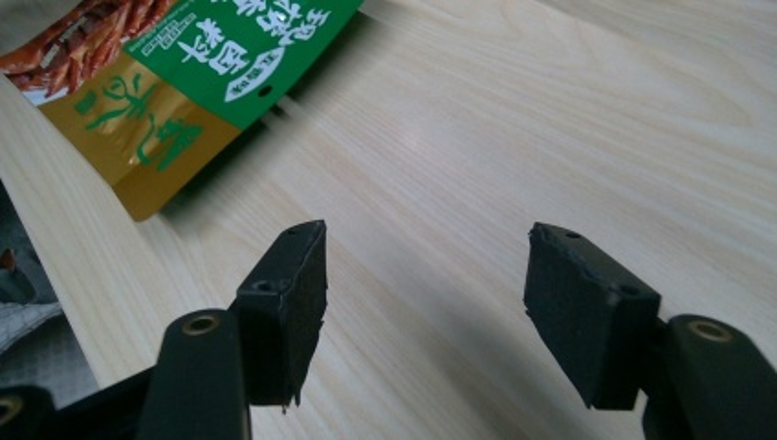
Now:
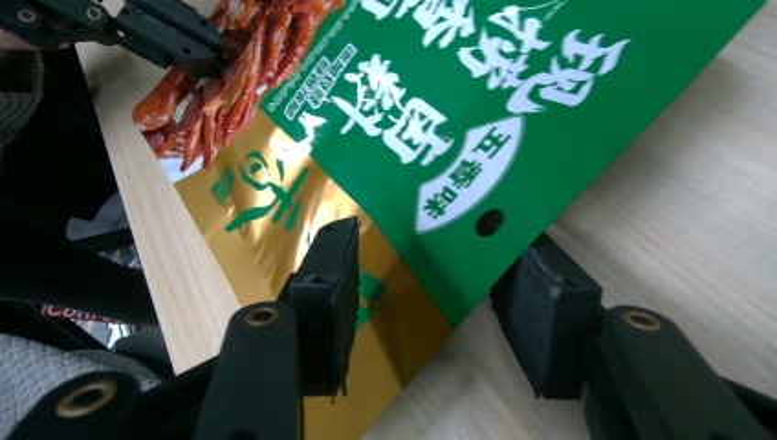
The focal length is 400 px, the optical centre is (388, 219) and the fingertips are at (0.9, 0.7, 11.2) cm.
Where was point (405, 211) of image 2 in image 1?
[219, 94]
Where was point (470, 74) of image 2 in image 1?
[262, 29]
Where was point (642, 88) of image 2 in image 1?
[335, 30]
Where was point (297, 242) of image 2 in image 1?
[144, 124]
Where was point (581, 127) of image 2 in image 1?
[308, 48]
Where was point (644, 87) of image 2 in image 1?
[335, 29]
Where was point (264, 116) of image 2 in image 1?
[126, 54]
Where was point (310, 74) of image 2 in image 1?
[163, 29]
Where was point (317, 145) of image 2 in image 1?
[165, 70]
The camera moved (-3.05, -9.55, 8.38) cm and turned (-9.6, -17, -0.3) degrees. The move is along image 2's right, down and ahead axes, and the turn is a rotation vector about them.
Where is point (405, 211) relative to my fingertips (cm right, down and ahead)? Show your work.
Match in image 1: (219, 94)
Lens distortion: small
Without the rotation = (219, 94) rotated by (9.6, 17, 0.3) degrees = (341, 28)
Parallax in y = 28 − 211 = -183 px
Pixels from centre = 28 − 219 = -191 px
Depth = (focal length × move down − pixels from centre × move ahead) ÷ parallax = (400 × (-9.55) − (-191) × 8.38) ÷ (-183) = (-3820 − (-1600.58)) ÷ (-183) = -2219.42 ÷ (-183) = 12.1 cm
Right of the camera = (x − centre x) × depth ÷ focal length = (405 − 388) × 12.1 ÷ 400 = 0.5 cm
Down from the camera = (y − centre y) × depth ÷ focal length = (211 − 219) × 12.1 ÷ 400 = -0.2 cm
Offset = (right, down, depth) − fingertips = (0.5, -0.2, 12.1) − (0.9, 0.7, 11.2) = (-0.4, -0.9, 0.9) cm
If I closed now, would that point be between the fingertips? maybe
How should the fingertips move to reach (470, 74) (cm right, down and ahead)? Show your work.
Match in image 1: (262, 29)
Lens distortion: small
Without the rotation = (262, 29) rotated by (9.6, 17, 0.3) degrees = (380, -49)
Parallax in y = -49 − 74 = -123 px
Pixels from centre = -49 − 219 = -268 px
Depth = (focal length × move down − pixels from centre × move ahead) ÷ parallax = (400 × (-9.55) − (-268) × 8.38) ÷ (-123) = (-3820 − (-2245.84)) ÷ (-123) = -1574.16 ÷ (-123) = 12.8 cm
Right of the camera = (x − centre x) × depth ÷ focal length = (470 − 388) × 12.8 ÷ 400 = 2.6 cm
Down from the camera = (y − centre y) × depth ÷ focal length = (74 − 219) × 12.8 ÷ 400 = -4.6 cm
Offset = (right, down, depth) − fingertips = (2.6, -4.6, 12.8) − (0.9, 0.7, 11.2) = (1.7, -5.3, 1.6) cm
If I closed now, would that point be between the fingertips? no
